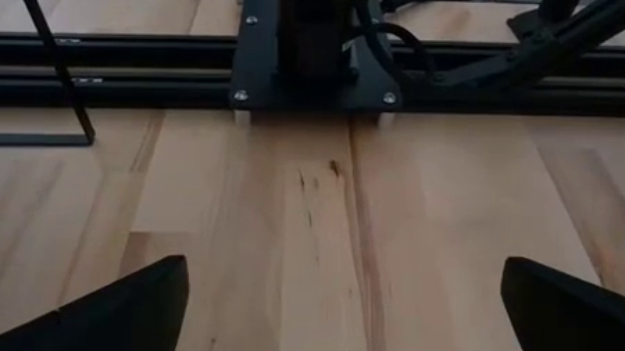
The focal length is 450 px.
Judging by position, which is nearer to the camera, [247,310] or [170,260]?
[170,260]

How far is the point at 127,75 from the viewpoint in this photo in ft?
1.17

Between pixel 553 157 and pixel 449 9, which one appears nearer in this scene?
pixel 553 157

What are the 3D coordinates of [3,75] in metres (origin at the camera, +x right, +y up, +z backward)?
(-0.234, 0.075, -0.344)

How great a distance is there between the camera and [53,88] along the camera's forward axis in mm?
339

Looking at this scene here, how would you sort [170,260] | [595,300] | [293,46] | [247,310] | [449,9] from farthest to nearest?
[449,9], [293,46], [247,310], [170,260], [595,300]

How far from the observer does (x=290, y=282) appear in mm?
249

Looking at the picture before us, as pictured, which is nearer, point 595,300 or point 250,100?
point 595,300

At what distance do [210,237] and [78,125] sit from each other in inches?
5.90

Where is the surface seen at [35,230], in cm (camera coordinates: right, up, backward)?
(-16.8, -3.4, -26.9)

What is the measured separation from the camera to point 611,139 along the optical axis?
340 millimetres

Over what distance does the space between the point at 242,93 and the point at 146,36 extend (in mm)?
122

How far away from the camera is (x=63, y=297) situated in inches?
9.37

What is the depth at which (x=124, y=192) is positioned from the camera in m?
0.29

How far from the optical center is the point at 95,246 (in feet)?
0.86

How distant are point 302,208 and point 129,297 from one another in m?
0.21

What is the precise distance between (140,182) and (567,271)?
0.27 m

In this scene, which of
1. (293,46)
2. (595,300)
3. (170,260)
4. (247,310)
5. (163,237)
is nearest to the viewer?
(595,300)

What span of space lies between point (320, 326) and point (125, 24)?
35.1cm

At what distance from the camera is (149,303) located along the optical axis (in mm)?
83

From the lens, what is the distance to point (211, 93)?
345 mm

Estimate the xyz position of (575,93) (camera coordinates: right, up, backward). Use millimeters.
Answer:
(205, 63, -351)

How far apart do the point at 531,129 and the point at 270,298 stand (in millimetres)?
241
